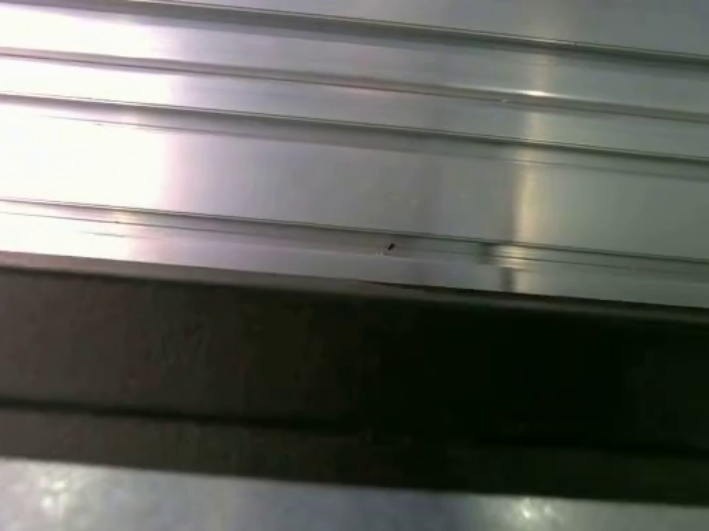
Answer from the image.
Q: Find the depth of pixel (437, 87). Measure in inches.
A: 7.9 in, roughly.
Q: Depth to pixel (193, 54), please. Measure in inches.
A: Approximately 7.6 in.
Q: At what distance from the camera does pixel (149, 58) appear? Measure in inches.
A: The camera is 7.6 in from pixel (149, 58).
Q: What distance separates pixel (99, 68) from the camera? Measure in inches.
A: Roughly 7.6 in.
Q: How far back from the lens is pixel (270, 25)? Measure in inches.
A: It's 7.5 in away.
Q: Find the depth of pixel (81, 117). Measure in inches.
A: About 7.8 in from the camera.
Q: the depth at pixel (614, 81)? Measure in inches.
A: Its depth is about 7.9 in.
